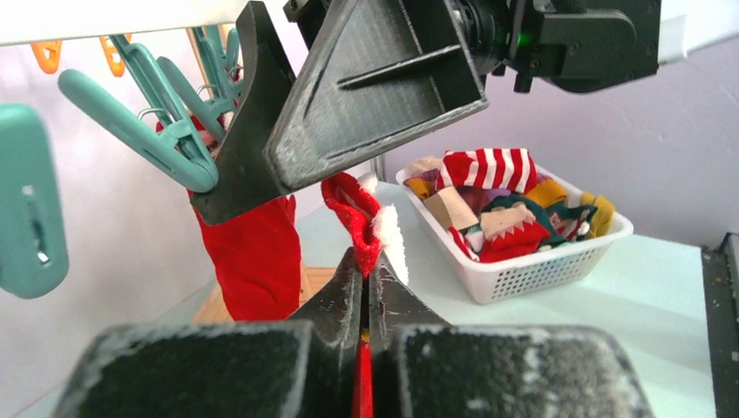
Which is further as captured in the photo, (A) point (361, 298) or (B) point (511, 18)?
(B) point (511, 18)

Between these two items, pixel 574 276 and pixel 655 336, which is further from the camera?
pixel 574 276

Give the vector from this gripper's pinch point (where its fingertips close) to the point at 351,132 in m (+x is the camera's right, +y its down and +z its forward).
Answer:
(-0.004, -0.041, -0.036)

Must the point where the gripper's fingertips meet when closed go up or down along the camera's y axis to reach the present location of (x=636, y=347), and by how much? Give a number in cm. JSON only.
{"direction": "down", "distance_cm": 15.7}

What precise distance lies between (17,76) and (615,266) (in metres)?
0.845

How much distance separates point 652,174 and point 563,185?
0.614 ft

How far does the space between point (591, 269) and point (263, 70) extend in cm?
57.2

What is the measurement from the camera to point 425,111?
0.133 m

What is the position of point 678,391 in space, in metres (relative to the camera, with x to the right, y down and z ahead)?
(0.349, 0.206, 0.422)

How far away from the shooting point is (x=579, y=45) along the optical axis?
0.200 meters

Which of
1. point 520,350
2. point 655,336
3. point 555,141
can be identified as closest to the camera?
point 520,350

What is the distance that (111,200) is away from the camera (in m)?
0.508

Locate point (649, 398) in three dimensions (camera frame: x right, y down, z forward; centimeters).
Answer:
(31.3, 21.1, 41.7)

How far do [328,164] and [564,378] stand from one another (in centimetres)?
8.5

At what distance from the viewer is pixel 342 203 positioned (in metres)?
0.149

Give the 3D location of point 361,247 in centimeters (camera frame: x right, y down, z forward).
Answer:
(-0.3, 1.2, 11.8)

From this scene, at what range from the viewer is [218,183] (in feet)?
0.525

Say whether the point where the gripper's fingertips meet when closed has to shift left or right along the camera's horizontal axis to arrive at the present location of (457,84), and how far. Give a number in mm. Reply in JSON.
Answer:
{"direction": "right", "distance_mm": 32}

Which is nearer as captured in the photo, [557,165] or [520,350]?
[520,350]

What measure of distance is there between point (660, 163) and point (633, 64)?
58.8 cm

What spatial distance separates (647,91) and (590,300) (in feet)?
1.223

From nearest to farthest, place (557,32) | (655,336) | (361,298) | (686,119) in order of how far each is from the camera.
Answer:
(361,298), (557,32), (655,336), (686,119)

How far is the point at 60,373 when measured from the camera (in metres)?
0.504

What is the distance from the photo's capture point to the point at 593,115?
0.690 m

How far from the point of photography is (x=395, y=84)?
127mm

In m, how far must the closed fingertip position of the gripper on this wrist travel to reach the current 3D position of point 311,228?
0.662

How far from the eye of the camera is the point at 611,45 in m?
0.198
